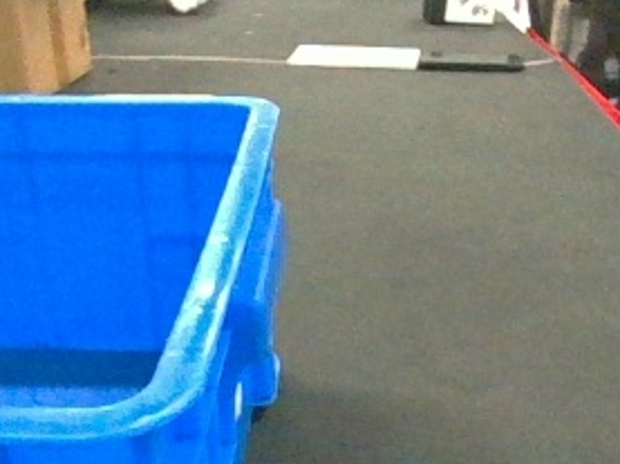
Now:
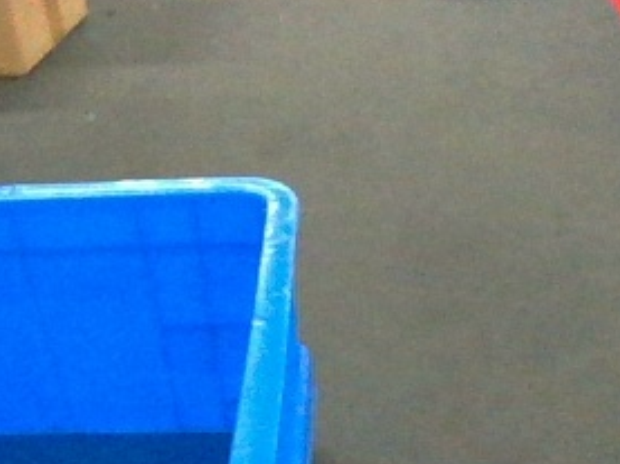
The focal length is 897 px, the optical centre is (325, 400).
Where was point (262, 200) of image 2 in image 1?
[247, 110]
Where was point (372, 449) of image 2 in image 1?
[337, 375]
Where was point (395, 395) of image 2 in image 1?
[360, 339]
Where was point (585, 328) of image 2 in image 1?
[539, 300]
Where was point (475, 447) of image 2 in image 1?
[433, 377]
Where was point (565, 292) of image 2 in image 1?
[522, 275]
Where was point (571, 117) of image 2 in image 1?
[534, 156]
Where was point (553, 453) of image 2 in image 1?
[506, 384]
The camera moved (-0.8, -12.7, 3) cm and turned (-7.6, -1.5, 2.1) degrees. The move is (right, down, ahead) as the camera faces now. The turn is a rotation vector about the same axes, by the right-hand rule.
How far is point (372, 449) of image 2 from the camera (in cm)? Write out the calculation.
Match in image 1: (337, 375)
Lens distortion: small
With the camera's turn undone = (337, 375) rotated by (7.6, 1.5, -2.1) degrees = (358, 254)
Disparity in y = 254 - 449 = -195 px
Pixels from centre = 254 - 400 = -146 px
Depth = (focal length * move down - pixels from centre * move ahead) / disparity = (897 * (-12.7) - (-146) * 3) / (-195) = (-11391.9 - (-438)) / (-195) = -10953.9 / (-195) = 56.2 cm
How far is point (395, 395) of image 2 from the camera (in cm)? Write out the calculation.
Match in image 1: (360, 339)
Lens distortion: small
With the camera's turn undone = (360, 339) rotated by (7.6, 1.5, -2.1) degrees = (380, 216)
Disparity in y = 216 - 395 = -179 px
Pixels from centre = 216 - 400 = -184 px
Depth = (focal length * move down - pixels from centre * move ahead) / disparity = (897 * (-12.7) - (-184) * 3) / (-179) = (-11391.9 - (-552)) / (-179) = -10839.9 / (-179) = 60.6 cm
